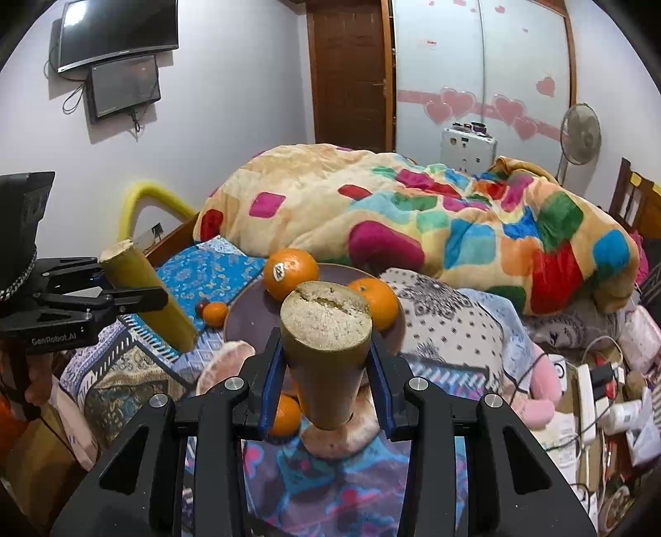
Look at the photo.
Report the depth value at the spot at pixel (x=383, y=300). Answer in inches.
10 inches.
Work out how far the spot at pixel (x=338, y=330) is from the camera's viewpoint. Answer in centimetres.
9 centimetres.
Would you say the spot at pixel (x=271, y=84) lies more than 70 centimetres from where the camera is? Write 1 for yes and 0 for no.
1
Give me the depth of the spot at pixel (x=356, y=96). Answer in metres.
2.12 metres.
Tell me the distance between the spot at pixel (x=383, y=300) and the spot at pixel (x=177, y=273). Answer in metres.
0.34 metres.
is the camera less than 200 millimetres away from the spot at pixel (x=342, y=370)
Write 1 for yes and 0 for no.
1
